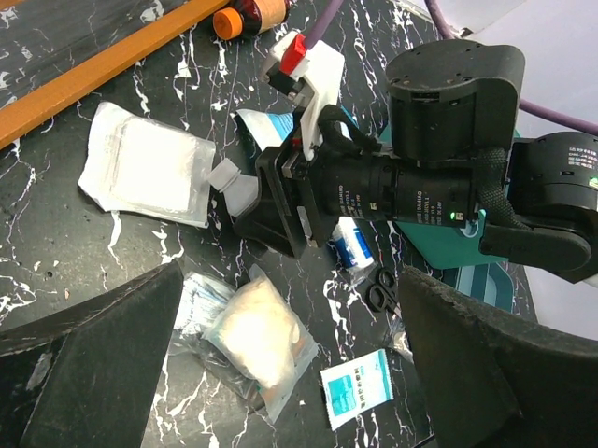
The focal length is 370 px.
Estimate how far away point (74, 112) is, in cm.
30.2
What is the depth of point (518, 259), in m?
0.22
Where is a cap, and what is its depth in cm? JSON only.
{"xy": [227, 19], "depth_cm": 38.0}
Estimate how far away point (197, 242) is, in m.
0.34
